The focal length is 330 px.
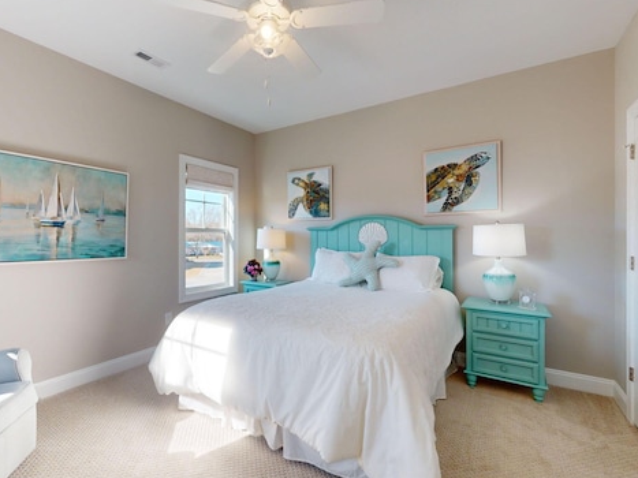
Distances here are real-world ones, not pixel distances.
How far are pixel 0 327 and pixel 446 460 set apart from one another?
309cm

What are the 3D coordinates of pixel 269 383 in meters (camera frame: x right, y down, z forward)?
(-0.29, 0.80, 1.83)

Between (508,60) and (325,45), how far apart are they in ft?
5.25

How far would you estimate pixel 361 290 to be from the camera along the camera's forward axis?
10.2ft

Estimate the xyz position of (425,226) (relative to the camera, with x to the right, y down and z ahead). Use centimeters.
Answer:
(104, -13, 355)

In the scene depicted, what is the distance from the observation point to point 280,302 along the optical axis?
2.47 metres

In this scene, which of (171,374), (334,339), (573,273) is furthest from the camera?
(573,273)

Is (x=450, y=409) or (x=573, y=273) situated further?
(x=573, y=273)

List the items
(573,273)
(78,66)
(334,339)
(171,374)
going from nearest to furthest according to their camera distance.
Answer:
(334,339)
(171,374)
(78,66)
(573,273)

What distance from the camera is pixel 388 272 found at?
10.6 feet

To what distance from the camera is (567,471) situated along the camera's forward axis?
78.2 inches

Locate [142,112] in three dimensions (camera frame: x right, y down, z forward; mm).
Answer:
(-1791, -1276, 3109)

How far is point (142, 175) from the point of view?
313cm

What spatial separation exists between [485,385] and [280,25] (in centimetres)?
315

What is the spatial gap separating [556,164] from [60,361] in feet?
14.7

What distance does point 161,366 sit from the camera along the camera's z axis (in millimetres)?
2218

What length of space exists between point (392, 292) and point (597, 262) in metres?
1.61

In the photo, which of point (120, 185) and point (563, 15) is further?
point (120, 185)

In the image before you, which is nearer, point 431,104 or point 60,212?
point 60,212

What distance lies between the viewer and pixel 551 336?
124 inches

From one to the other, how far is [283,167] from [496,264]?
8.87 feet

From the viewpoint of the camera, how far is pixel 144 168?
3.14 m

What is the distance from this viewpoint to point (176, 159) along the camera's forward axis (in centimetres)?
348
